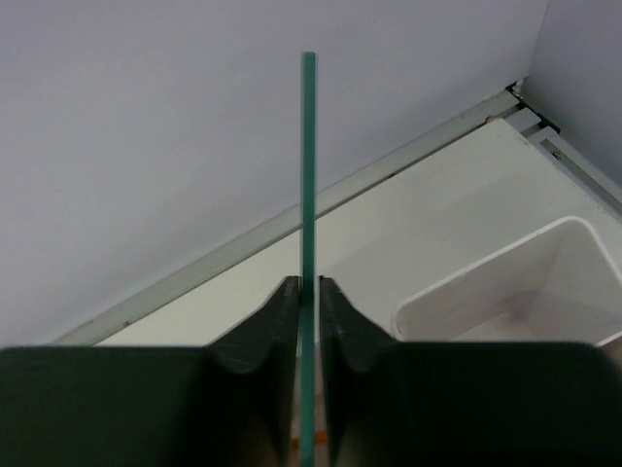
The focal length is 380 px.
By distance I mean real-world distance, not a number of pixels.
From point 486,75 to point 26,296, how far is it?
0.447m

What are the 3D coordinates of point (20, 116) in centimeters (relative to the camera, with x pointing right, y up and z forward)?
(-15.7, 6.3, 20.8)

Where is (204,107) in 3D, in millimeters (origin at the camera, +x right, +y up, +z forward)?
(-68, 82, 253)

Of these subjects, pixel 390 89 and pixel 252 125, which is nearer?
pixel 252 125

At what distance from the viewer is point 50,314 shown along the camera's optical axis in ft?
1.128

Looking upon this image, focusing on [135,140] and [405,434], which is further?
[135,140]

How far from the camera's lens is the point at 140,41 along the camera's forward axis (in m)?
0.205

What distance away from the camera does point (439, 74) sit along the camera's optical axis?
32.4 centimetres

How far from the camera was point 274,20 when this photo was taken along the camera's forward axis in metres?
0.228

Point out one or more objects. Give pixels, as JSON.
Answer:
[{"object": "teal utensil", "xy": [308, 175]}]

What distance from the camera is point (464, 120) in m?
0.374

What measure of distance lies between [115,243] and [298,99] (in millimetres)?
188

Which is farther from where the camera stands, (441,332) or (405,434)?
(441,332)

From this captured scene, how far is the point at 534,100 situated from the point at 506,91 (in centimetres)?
2.7

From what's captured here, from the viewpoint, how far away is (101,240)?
30.3cm

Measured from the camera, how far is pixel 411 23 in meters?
0.272

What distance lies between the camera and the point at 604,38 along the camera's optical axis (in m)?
0.284

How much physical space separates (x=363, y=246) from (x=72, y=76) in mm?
234
